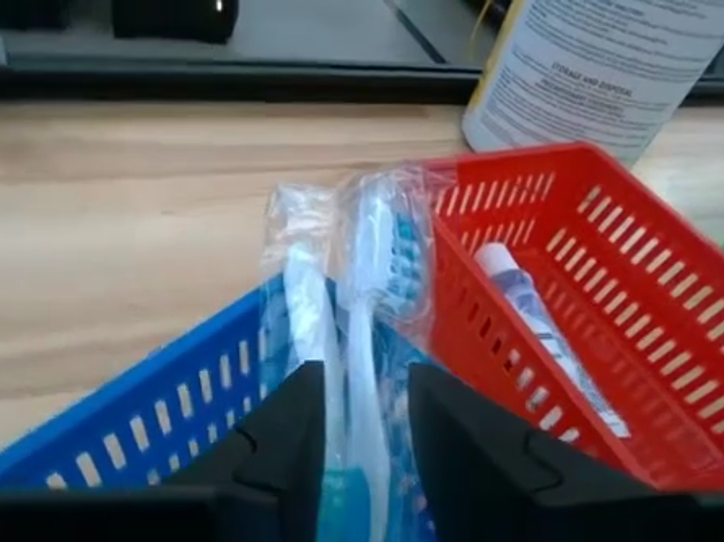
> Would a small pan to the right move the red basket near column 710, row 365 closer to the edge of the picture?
no
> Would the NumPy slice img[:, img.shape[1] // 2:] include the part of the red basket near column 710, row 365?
yes
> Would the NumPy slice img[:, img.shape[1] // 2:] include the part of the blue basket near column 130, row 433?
no
